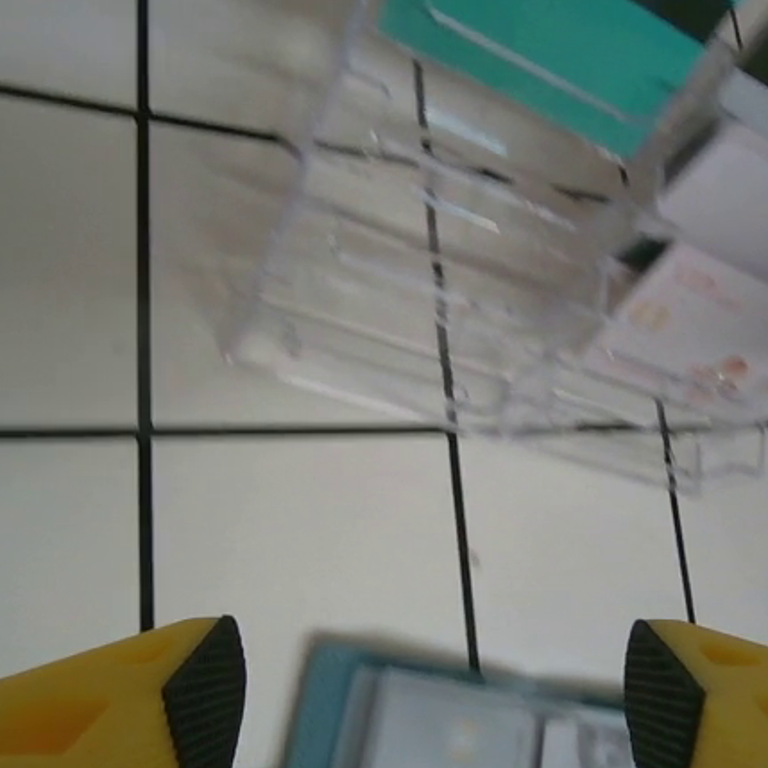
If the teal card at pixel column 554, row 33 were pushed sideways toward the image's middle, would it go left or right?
left
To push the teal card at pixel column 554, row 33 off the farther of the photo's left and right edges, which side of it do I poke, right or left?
right
